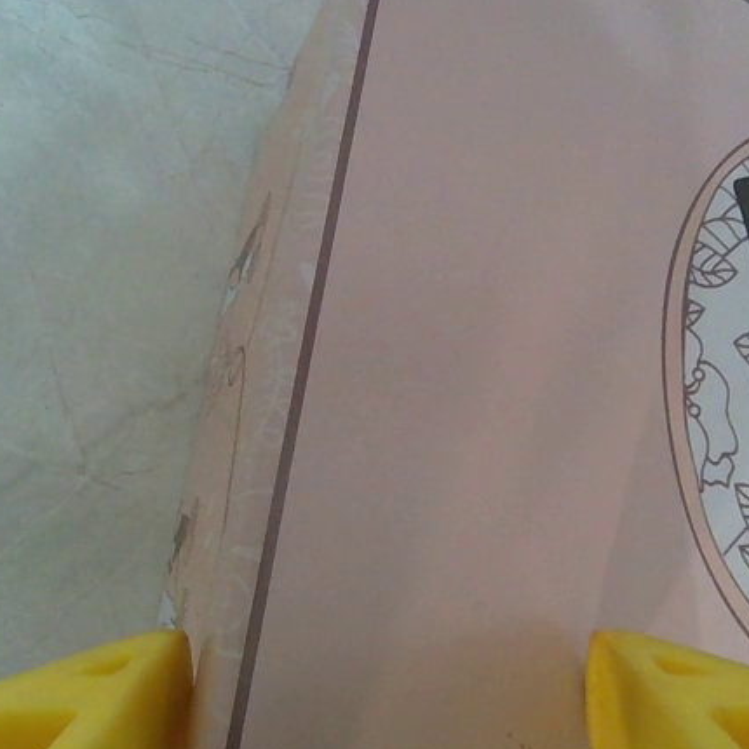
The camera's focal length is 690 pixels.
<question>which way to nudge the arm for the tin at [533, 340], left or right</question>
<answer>Right, as far as I can tell.</answer>
